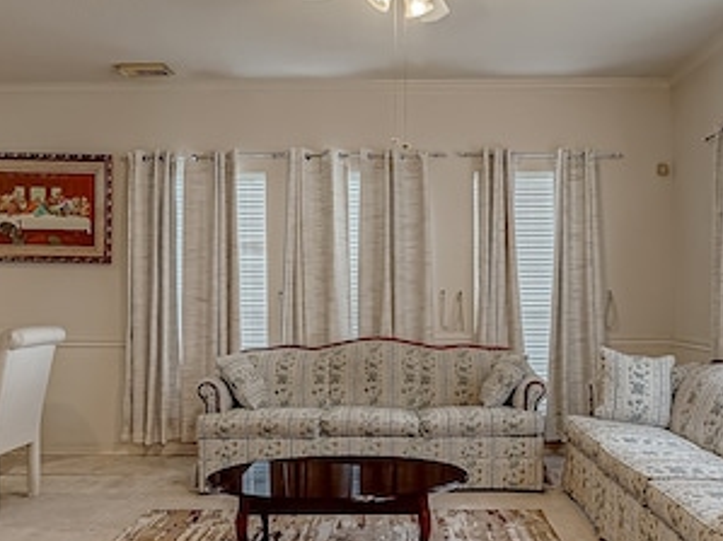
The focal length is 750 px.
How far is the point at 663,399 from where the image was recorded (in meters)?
4.34

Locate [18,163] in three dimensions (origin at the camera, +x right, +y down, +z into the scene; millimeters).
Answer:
(-2593, -807, 5857)

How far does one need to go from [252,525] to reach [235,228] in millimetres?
2424

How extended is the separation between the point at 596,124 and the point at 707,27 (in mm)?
1257

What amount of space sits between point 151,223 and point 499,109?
2772mm

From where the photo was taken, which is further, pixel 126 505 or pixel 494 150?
pixel 494 150

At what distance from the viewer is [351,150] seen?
226 inches

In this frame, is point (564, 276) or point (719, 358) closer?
point (719, 358)

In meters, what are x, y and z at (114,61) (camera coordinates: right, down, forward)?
(-1.68, -1.42, 5.28)

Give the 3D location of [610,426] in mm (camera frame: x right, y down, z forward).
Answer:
(1440, 901, 4202)

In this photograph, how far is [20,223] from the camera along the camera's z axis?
5.85 meters

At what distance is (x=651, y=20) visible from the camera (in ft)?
14.4

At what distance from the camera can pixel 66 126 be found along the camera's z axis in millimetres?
5898

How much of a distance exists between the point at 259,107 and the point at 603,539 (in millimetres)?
3920

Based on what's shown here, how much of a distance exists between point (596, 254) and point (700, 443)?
1975 mm

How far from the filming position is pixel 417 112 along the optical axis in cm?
572

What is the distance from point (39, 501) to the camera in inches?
180

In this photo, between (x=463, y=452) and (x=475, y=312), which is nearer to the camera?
(x=463, y=452)

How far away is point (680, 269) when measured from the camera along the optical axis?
5482 mm

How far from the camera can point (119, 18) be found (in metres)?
4.45

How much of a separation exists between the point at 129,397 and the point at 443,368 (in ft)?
7.86
